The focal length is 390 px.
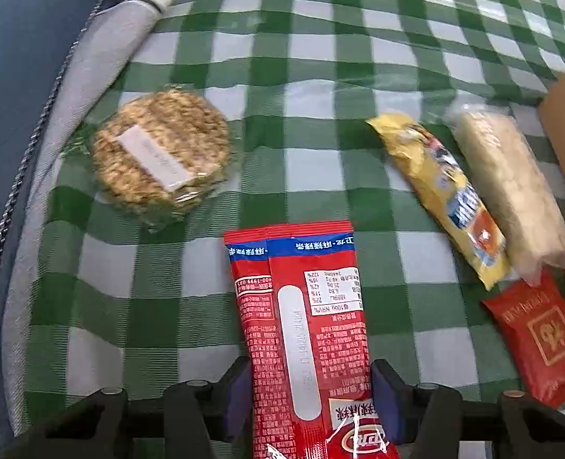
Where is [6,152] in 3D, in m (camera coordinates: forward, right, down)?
(0.184, -0.160, -0.049)

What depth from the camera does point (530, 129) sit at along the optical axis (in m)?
0.263

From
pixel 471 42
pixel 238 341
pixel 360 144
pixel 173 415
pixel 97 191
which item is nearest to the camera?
pixel 173 415

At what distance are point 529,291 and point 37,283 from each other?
0.903 feet

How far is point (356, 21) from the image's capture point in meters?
0.302

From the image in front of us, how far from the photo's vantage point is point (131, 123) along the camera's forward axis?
21.6 cm

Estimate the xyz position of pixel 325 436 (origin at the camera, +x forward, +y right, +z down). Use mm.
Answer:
(136, 15, 79)

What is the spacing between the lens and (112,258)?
0.679 ft

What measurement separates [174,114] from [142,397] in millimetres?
157

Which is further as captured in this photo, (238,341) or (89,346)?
(238,341)

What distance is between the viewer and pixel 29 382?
0.499 ft

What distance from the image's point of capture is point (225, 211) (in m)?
0.221

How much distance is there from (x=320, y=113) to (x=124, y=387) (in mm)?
203

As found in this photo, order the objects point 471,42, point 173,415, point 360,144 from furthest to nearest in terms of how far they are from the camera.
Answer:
point 471,42 > point 360,144 > point 173,415

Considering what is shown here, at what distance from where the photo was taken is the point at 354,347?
152mm

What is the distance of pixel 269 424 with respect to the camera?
0.139 m

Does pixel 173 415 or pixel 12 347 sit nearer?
pixel 173 415

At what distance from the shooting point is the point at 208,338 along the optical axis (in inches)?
7.42

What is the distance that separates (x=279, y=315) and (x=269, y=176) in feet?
0.327

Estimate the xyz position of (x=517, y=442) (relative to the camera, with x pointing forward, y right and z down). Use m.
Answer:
(0.060, 0.047, 0.042)

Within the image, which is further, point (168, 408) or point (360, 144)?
point (360, 144)

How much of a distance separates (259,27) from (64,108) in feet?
0.525

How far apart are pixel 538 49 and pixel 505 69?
0.085 metres
